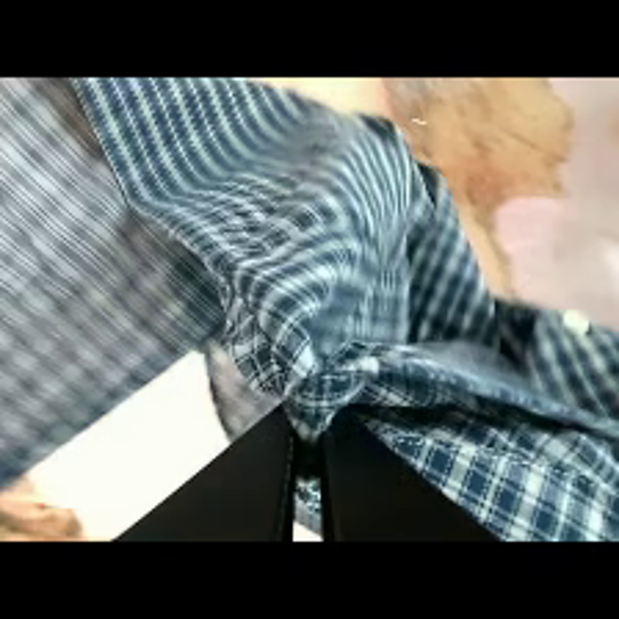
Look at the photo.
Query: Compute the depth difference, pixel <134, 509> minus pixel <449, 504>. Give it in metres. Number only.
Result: 0.260
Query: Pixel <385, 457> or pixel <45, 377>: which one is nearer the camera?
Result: pixel <385, 457>
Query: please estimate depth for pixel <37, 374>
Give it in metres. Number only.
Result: 0.328
